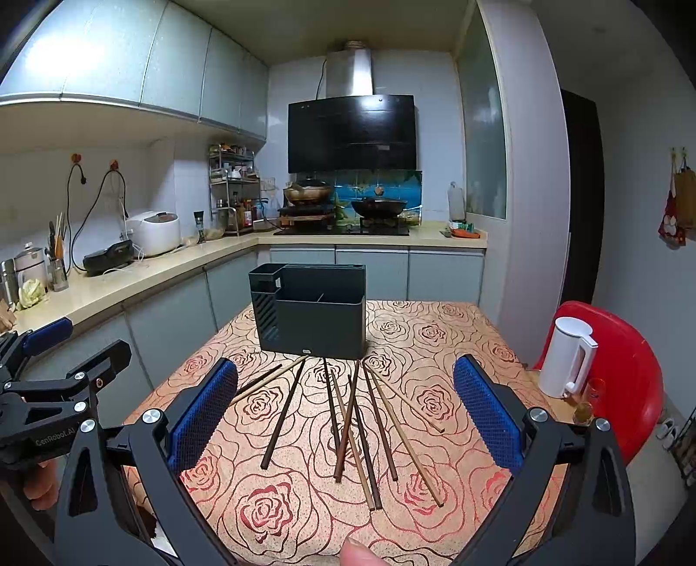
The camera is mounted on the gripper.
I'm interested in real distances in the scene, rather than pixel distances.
Q1. Measure the straight-line distance from the spot at pixel (248, 490) to the spot at pixel (475, 389).
A1. 28 centimeters.

Q2. Give the depth of the spot at pixel (292, 81) relative to the camera.
A2. 156 centimeters.

Q3. What is the depth value of the spot at pixel (242, 259)?
A3. 129 centimeters.

